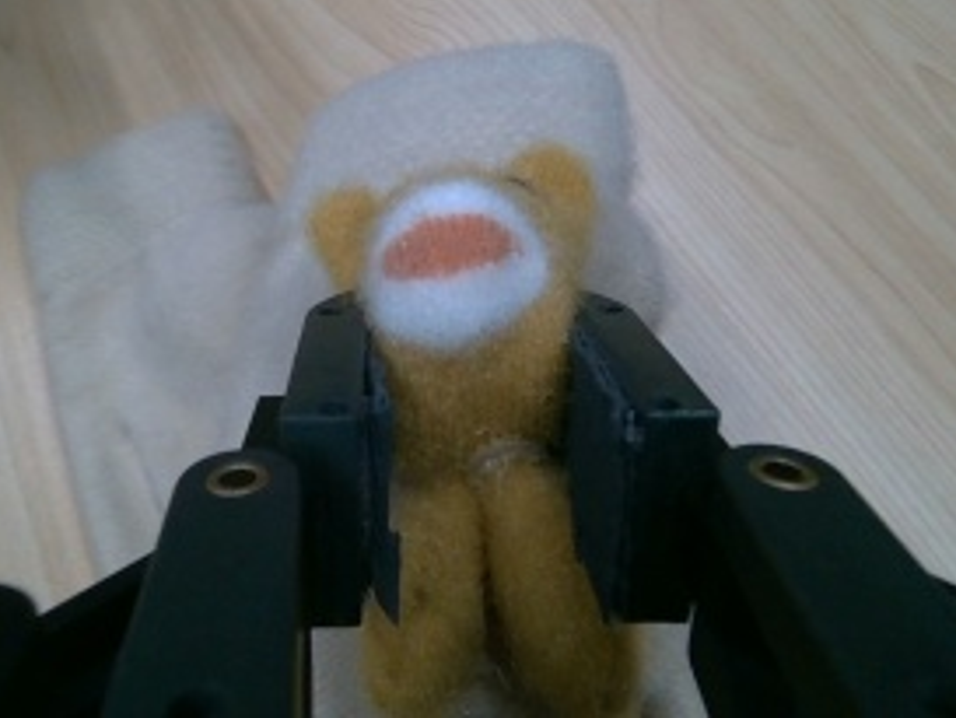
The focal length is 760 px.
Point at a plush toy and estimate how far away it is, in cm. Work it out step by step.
Position in the image: (456, 253)
Edges: (449, 171), (492, 652)
Span in pixels = √((492 - 449)² + (652 - 171)²) = 483 px
True span ≈ 6.7 cm
Distance = focal length · true span / span in pixels = 760 · 6.7 / 483 = 10.5 cm
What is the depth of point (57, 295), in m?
0.240
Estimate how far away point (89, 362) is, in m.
0.234
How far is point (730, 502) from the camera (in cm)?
6.6
